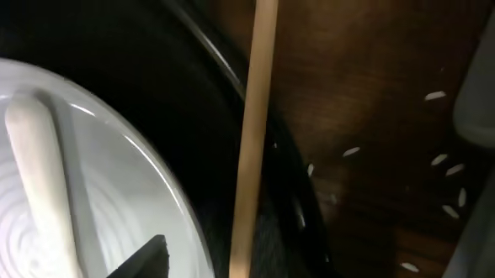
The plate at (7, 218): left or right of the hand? left
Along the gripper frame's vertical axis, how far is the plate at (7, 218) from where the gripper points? 23 mm down
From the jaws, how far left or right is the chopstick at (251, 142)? 10 mm right
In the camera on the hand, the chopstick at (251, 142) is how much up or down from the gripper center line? 34 mm up
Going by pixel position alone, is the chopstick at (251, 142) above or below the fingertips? above
